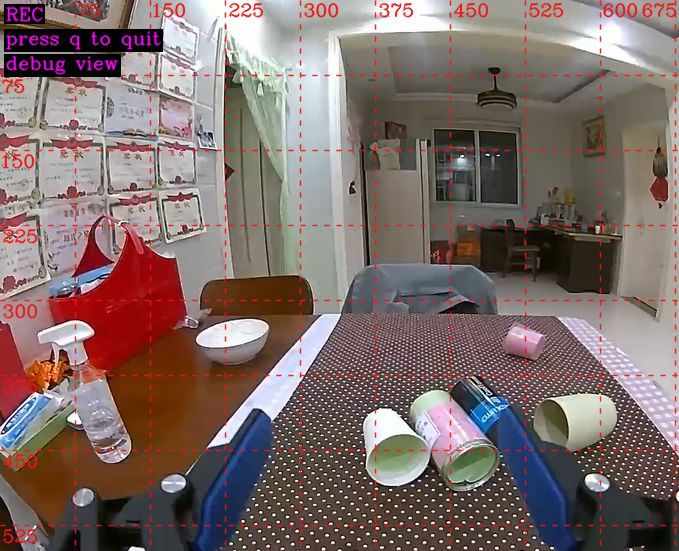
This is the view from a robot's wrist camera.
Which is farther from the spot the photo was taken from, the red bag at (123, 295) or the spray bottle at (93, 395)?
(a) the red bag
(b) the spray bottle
a
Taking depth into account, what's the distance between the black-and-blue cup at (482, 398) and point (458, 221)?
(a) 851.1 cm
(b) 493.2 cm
b
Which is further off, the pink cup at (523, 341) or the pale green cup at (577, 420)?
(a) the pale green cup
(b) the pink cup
b
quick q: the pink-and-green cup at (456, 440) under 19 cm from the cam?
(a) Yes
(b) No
b
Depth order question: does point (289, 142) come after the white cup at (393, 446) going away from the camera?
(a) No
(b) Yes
b
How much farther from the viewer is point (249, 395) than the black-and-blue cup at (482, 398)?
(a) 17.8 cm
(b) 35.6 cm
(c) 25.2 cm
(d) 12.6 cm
a
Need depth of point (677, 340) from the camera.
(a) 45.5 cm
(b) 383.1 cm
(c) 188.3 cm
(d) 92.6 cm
c
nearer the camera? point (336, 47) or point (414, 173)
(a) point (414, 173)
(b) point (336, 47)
b
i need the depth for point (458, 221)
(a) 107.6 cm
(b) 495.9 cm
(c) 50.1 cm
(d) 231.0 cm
b
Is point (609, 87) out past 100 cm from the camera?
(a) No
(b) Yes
b
